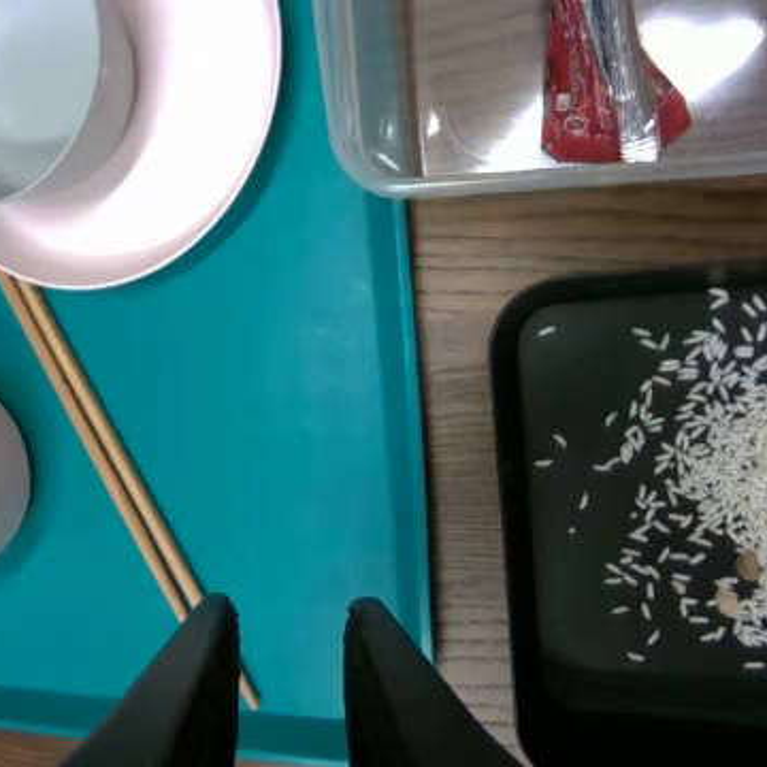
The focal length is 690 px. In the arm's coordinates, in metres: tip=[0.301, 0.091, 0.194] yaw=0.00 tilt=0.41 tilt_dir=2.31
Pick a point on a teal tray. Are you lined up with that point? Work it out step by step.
Teal tray: pixel (248, 352)
Going straight down, the gripper lands at: (423, 409)
Error right in the picture ≈ -0.078 m
Error up in the picture ≈ 0.019 m
Picture right, in the arm's axes = (cos(yaw), sin(yaw)) = (cos(0.00), sin(0.00)) = (1.000, 0.000)
Picture up, in the arm's axes = (-sin(yaw), cos(yaw)) = (0.000, 1.000)
Move = error right · picture right + error up · picture up = -0.078 · (1.000, 0.000) + 0.019 · (0.000, 1.000) = (-0.078, 0.019) m
Target = tip + move = (0.301, 0.091) + (-0.078, 0.019) = (0.223, 0.110) m
Distance to move = √((-0.078)² + 0.019²) = 0.080 m
Lined up (within 0.02 m)? 0.080 ≥ 0.02, so no
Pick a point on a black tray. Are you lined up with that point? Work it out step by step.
Black tray: pixel (674, 710)
Going straight down, the gripper lands at: (423, 409)
Error right in the picture ≈ 0.101 m
Error up in the picture ≈ -0.117 m
Picture right, in the arm's axes = (cos(yaw), sin(yaw)) = (cos(0.00), sin(0.00)) = (1.000, 0.000)
Picture up, in the arm's axes = (-sin(yaw), cos(yaw)) = (0.000, 1.000)
Move = error right · picture right + error up · picture up = 0.101 · (1.000, 0.000) + (-0.117) · (0.000, 1.000) = (0.101, -0.117) m
Target = tip + move = (0.301, 0.091) + (0.101, -0.117) = (0.402, -0.026) m
Distance to move = √(0.101² + (-0.117)²) = 0.155 m
Lined up (within 0.02 m)? 0.155 ≥ 0.02, so no
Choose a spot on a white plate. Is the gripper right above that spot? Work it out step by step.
White plate: pixel (84, 241)
Going straight down, the gripper lands at: (423, 409)
Error right in the picture ≈ -0.156 m
Error up in the picture ≈ 0.068 m
Picture right, in the arm's axes = (cos(yaw), sin(yaw)) = (cos(0.00), sin(0.00)) = (1.000, 0.000)
Picture up, in the arm's axes = (-sin(yaw), cos(yaw)) = (0.000, 1.000)
Move = error right · picture right + error up · picture up = -0.156 · (1.000, 0.000) + 0.068 · (0.000, 1.000) = (-0.156, 0.068) m
Target = tip + move = (0.301, 0.091) + (-0.156, 0.068) = (0.145, 0.159) m
Distance to move = √((-0.156)² + 0.068²) = 0.170 m
Lined up (within 0.02 m)? 0.170 ≥ 0.02, so no
